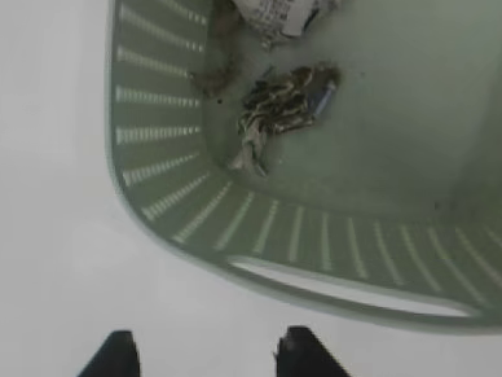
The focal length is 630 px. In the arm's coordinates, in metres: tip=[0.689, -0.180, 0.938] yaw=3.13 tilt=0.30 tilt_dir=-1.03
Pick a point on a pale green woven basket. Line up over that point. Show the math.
Pale green woven basket: pixel (453, 189)
Going straight down, the gripper lands at: (239, 252)
Error right in the picture ≈ 0.077 m
Error up in the picture ≈ 0.013 m
Picture right, in the arm's axes = (cos(yaw), sin(yaw)) = (cos(3.13), sin(3.13)) = (-1.000, 0.012)
Picture up, in the arm's axes = (-sin(yaw), cos(yaw)) = (-0.012, -1.000)
Move = error right × picture right + error up × picture up = 0.077 × (-1.000, 0.012) + 0.013 × (-0.012, -1.000) = (-0.077, -0.012) m
New position = tip + move = (0.689, -0.180) + (-0.077, -0.012) = (0.612, -0.192) m
Length of the move = √((-0.077)² + (-0.012)²) = 0.078 m
Already lined up (within 0.02 m)? 0.078 ≥ 0.02, so no
